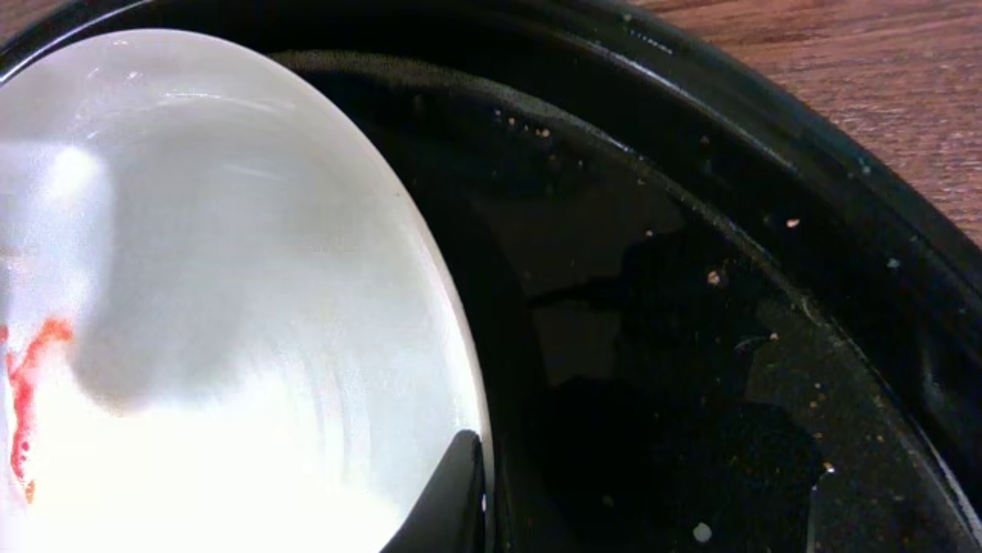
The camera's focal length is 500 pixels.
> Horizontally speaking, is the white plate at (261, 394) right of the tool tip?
No.
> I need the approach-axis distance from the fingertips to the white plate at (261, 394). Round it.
3 cm.
